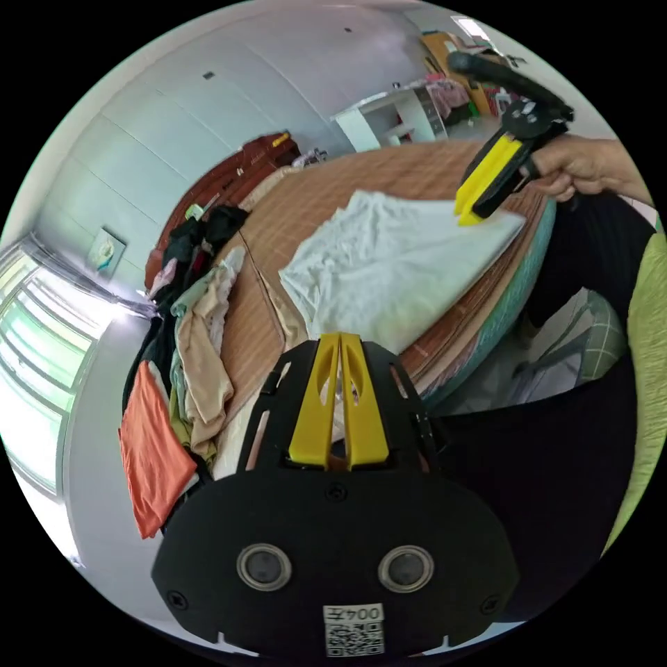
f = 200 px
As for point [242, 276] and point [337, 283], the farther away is point [242, 276].
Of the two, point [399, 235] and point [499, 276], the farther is point [399, 235].
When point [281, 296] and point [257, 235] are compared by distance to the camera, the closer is point [281, 296].
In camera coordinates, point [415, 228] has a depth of 34 centimeters.
